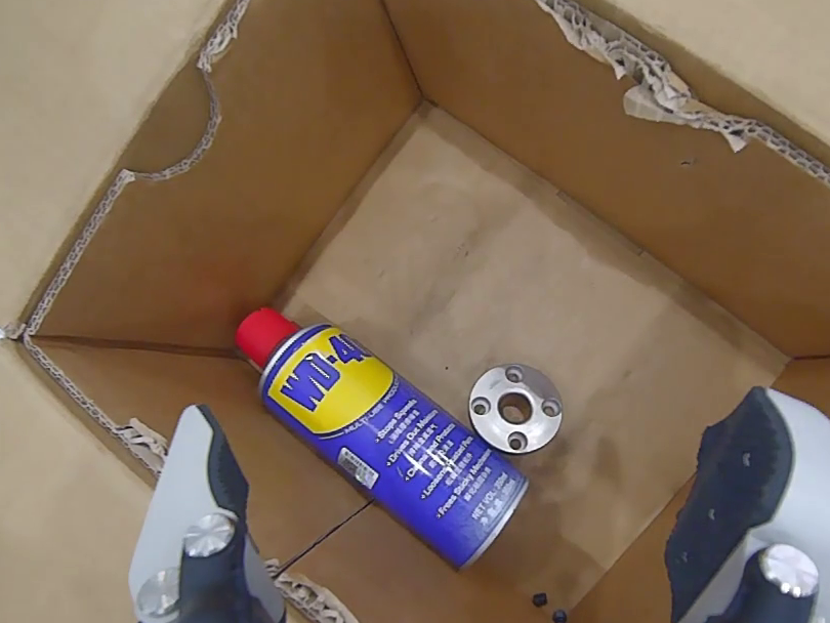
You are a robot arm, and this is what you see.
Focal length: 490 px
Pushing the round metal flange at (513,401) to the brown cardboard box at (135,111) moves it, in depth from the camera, closer
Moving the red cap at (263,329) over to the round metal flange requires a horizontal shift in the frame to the right.
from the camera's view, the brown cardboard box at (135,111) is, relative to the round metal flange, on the left.
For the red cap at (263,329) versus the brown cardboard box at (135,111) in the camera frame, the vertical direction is down.
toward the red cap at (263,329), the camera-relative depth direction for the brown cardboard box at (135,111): farther
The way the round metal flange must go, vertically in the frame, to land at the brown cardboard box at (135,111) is up.
